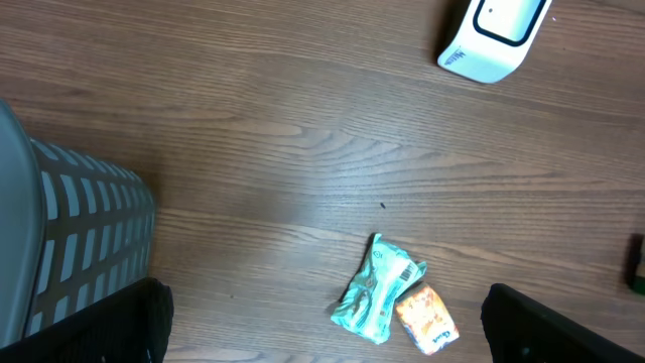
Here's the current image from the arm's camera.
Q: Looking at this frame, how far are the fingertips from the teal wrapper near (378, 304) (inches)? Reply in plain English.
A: 12.6 in, roughly.
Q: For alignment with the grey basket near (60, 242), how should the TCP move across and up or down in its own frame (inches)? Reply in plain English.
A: It's 5.6 in left and 1.3 in down in the gripper's frame.
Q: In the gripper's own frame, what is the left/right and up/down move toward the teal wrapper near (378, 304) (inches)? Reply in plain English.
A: It's 2.5 in right and 9.0 in down.
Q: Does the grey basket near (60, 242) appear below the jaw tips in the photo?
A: No.
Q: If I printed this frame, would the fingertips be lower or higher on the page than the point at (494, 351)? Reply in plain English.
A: The fingertips are higher in the frame.
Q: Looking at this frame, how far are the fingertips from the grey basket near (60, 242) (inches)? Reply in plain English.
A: 6.4 in, roughly.
